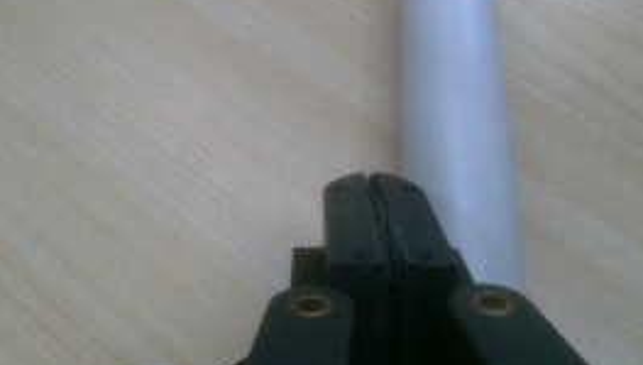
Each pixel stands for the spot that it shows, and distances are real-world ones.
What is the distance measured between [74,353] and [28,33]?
0.097m

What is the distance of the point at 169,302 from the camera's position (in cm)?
12.8

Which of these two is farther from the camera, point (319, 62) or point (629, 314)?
point (319, 62)

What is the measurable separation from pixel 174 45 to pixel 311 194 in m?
0.062

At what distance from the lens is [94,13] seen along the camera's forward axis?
0.161 metres

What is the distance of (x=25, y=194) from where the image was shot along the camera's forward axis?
139 millimetres

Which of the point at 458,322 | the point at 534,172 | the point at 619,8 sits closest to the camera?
the point at 458,322

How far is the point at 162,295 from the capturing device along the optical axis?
0.129 meters

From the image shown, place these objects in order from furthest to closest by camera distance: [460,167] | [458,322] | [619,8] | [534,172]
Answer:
[619,8] → [534,172] → [460,167] → [458,322]

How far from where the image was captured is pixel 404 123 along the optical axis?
14.0 cm

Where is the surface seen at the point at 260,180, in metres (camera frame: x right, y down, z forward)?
(-0.016, -0.001, 0.140)

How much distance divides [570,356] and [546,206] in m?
0.082

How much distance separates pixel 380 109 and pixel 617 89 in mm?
68

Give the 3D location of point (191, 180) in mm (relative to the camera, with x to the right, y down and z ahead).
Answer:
(-34, -1, 140)

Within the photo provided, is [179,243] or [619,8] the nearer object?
[179,243]

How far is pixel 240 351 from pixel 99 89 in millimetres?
84

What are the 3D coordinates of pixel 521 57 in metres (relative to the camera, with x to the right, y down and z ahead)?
(0.058, -0.036, 0.154)

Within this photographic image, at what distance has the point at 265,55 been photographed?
0.508 ft

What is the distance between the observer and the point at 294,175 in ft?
0.460

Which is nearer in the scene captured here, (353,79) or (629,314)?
(629,314)

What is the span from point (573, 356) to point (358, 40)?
115 millimetres

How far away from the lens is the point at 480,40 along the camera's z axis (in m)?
0.138

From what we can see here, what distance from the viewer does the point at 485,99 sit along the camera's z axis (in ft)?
0.434
